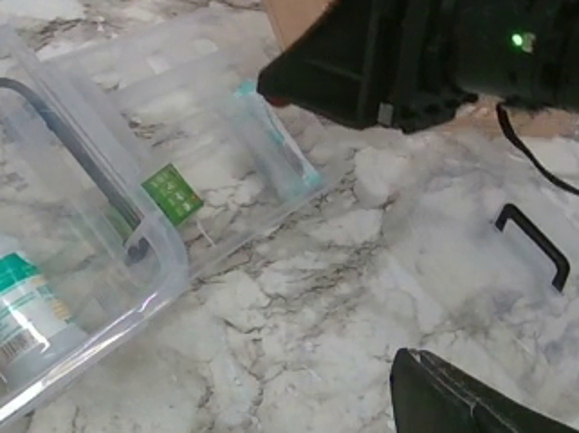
> Suppose someone pokes the tray seen at (177, 89) so it slides left in the picture; does it go toward the centre or away from the centre of the frame?
Away from the centre
> Which side of the photo is the tray seen at (177, 89) on, right or left?
Left
> Which way, right or left, is the correct direction to pan the camera to centre the white bottle seen at (6, 296)?
Left
> Sweeping right in the camera image, does the gripper travel away from or toward the white bottle seen at (6, 296)?
Away from
